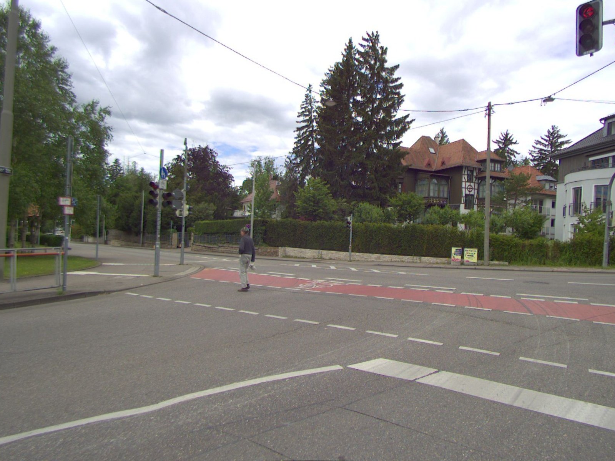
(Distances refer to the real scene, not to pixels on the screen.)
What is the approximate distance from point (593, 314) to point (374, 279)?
6.05 m

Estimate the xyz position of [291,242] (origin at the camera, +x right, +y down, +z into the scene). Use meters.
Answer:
(-1.36, 1.06, 32.93)

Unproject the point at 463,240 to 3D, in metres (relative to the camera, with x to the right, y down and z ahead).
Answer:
(10.74, 0.65, 25.78)

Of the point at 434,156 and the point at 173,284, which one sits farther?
the point at 434,156

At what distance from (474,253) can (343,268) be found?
12.8 meters

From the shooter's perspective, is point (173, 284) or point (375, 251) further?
point (375, 251)

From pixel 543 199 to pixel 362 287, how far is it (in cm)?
5798

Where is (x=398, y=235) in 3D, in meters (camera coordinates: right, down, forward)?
(6.72, 0.36, 27.85)

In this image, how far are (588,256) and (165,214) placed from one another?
46536mm

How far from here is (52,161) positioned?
62.5 feet

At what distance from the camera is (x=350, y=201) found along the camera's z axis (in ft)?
123

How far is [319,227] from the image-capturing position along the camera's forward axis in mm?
31374

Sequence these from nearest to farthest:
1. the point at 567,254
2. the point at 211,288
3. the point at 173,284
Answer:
the point at 211,288, the point at 173,284, the point at 567,254

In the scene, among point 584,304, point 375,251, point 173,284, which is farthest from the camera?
point 375,251

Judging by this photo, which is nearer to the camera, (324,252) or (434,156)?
(324,252)

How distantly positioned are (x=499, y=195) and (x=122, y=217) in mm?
55974

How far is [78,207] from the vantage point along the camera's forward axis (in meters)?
19.1

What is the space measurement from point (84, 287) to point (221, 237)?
2951 cm

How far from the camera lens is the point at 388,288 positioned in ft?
33.3

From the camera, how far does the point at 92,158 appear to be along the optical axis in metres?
20.7

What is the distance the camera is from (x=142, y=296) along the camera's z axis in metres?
9.09

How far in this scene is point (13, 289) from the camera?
29.8 feet

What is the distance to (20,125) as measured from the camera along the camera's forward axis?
17671 mm
